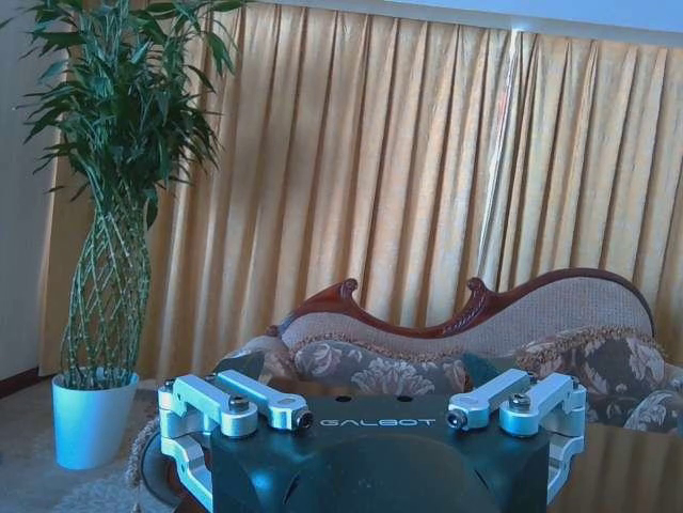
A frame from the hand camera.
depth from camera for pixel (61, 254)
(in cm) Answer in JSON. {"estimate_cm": 245.0}
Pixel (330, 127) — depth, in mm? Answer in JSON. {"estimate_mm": 2408}
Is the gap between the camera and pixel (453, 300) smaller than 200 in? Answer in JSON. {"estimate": true}
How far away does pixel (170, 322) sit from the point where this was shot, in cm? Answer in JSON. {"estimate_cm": 244.4}
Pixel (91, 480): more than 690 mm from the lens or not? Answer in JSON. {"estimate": true}
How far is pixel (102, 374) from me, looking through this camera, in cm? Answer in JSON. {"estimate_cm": 184.1}
